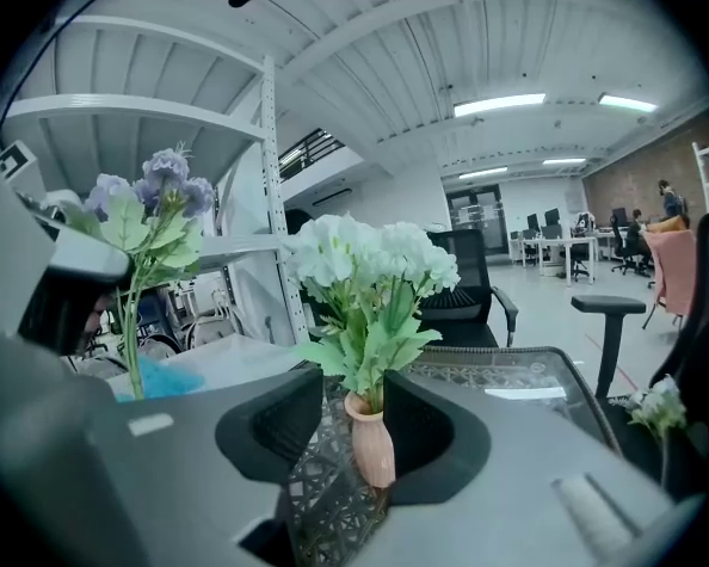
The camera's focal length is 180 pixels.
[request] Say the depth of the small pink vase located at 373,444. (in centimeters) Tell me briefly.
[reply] Estimated at 13.7 centimetres.
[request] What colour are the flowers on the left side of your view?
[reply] The flowers on the left are purple.
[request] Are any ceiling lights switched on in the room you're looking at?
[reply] Yes, several ceiling lights are on.
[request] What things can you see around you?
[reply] I can see artificial-looking flowers, a vase, office chairs, metal shelving, desks with monitors, ceiling lights and people in the background.
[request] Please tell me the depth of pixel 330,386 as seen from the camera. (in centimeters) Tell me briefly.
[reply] Maybe 36.2 centimetres.
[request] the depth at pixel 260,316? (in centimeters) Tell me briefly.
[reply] Estimated at 90.8 centimetres.
